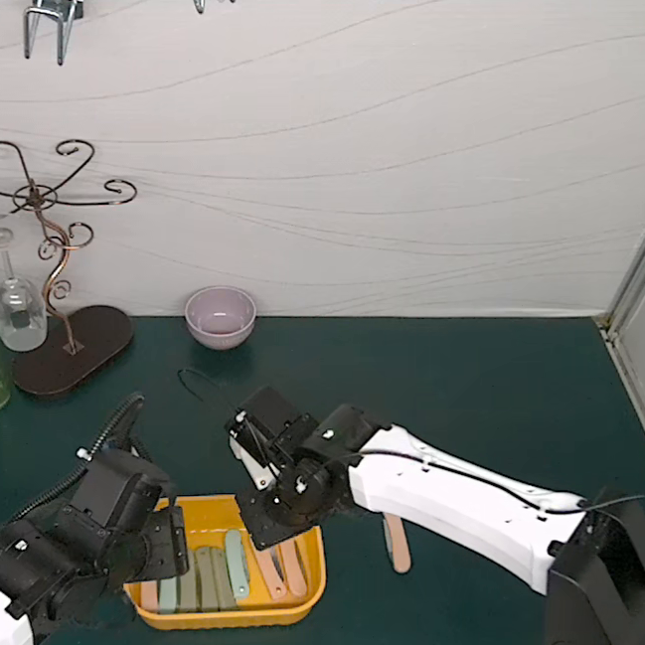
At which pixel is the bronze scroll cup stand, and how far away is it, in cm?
(77, 352), 117.9 cm
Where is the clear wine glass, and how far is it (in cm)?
(27, 328), 94.3 cm
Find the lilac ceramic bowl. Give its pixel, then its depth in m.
(218, 319), 1.208 m
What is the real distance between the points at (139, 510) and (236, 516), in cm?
21.2
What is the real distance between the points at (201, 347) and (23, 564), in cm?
68.1
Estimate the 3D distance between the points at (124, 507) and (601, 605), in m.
0.36
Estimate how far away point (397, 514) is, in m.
0.60
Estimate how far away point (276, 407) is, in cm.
69.7
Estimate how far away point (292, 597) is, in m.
0.92
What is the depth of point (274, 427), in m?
0.69
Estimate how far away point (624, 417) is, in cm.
113.8
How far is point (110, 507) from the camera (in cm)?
57.8
